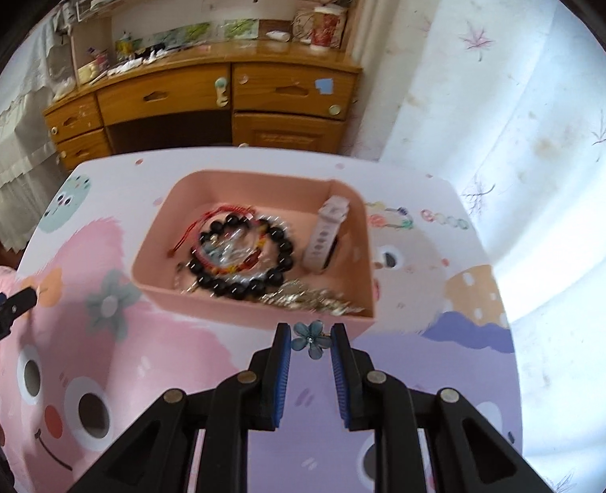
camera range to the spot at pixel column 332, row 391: 6.2 inches
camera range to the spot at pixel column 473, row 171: 11.6 inches
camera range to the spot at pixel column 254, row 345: 6.8 inches
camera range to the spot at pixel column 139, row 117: 22.7 inches
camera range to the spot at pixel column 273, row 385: 2.7 inches
